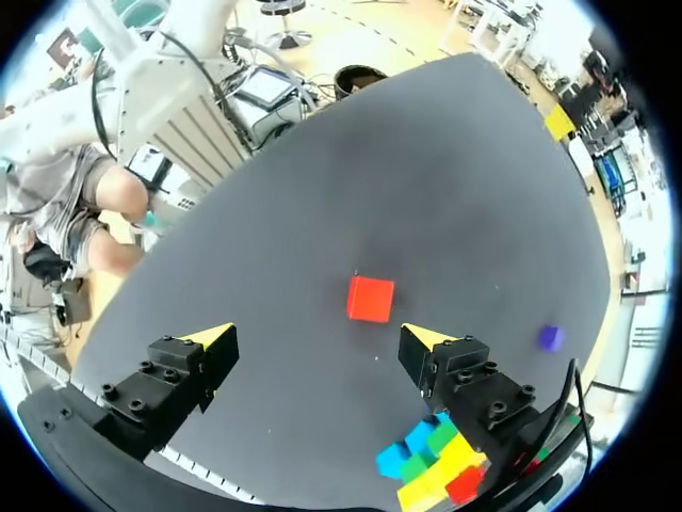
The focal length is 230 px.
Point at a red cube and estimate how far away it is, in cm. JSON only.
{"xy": [370, 296], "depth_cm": 15.4}
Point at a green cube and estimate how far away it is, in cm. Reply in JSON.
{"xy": [445, 426], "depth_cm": 14.7}
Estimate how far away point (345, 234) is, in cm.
19.0
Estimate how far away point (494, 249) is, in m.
0.19
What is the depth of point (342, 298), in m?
0.18
